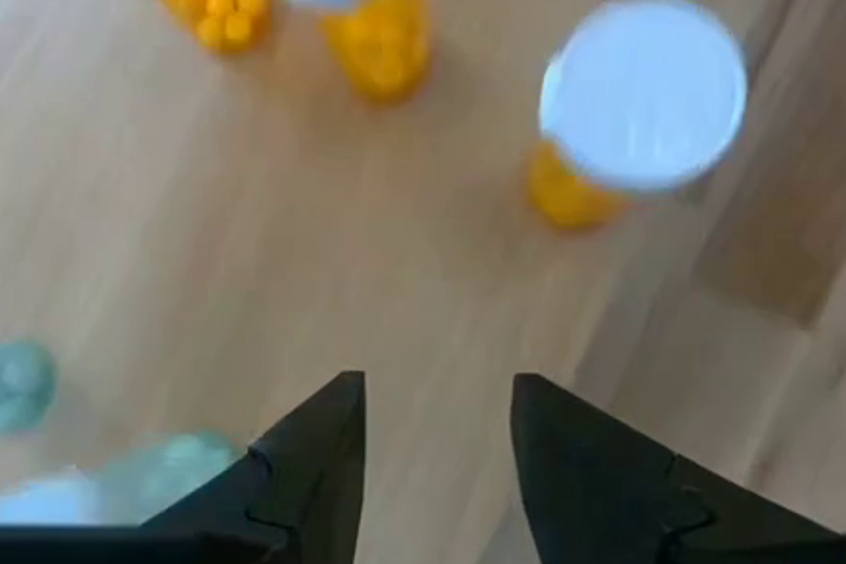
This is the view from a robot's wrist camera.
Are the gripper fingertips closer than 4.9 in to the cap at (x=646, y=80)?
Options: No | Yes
Yes
